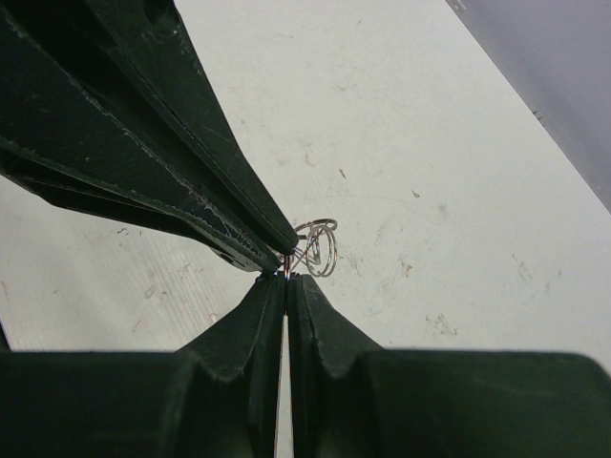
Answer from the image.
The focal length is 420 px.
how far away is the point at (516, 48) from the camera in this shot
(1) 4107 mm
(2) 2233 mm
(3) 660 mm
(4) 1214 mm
3
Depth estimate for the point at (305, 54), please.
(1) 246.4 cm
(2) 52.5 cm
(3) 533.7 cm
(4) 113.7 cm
2
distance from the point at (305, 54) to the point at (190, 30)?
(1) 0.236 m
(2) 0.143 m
2
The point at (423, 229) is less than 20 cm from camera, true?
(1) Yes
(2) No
2
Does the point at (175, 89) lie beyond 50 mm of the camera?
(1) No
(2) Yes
2
